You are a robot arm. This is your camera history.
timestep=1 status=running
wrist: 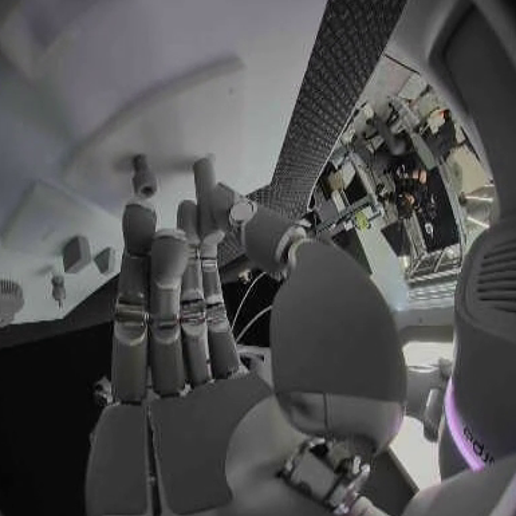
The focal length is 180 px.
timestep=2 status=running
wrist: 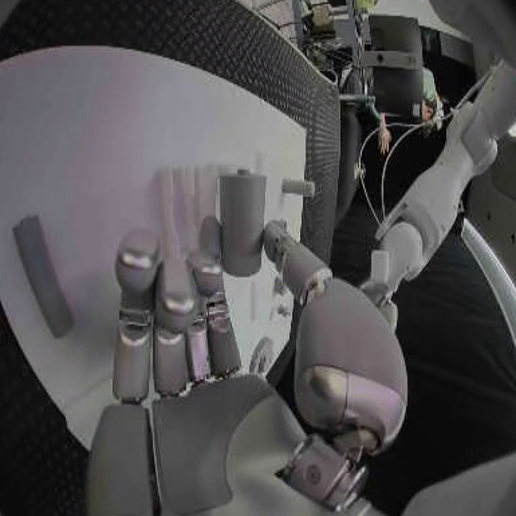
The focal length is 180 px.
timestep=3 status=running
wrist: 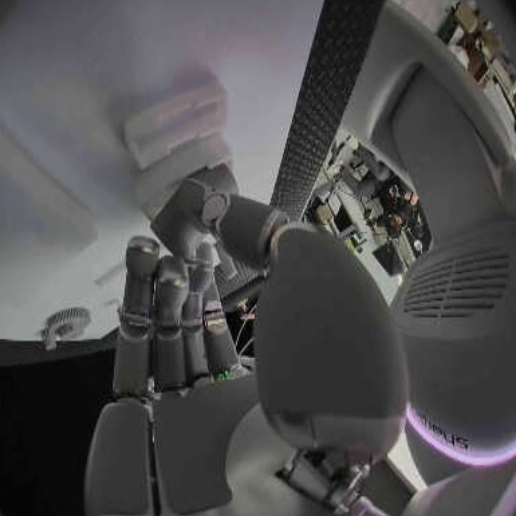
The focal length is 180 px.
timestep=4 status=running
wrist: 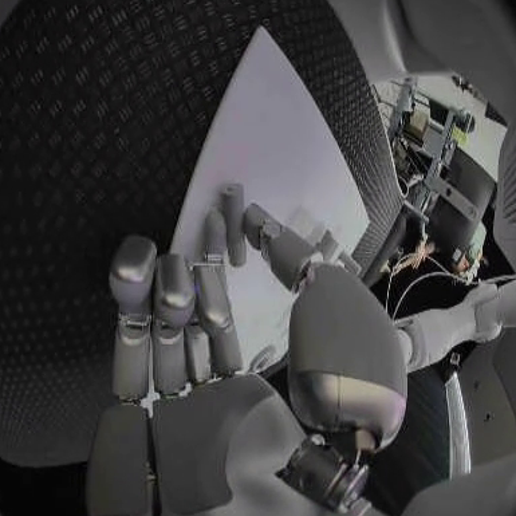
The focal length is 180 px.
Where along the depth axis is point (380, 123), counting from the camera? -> 0.211 m, roughly.
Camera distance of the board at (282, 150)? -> The board at (282, 150) sits about 0.131 m away.
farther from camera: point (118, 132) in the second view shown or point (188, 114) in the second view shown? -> The farther one is point (188, 114) in the second view shown.
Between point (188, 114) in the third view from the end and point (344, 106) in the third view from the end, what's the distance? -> Roughly 1.462 m.
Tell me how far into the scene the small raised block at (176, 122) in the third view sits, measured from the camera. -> 0.084 m from the camera.
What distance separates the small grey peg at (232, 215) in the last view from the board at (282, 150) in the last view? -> ~0.057 m
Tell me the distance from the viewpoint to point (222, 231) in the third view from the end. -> 0.138 m or so.
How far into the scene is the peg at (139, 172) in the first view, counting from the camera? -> Roughly 0.085 m from the viewpoint.
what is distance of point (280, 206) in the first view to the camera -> Maybe 0.398 m.
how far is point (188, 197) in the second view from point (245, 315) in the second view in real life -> About 0.145 m.
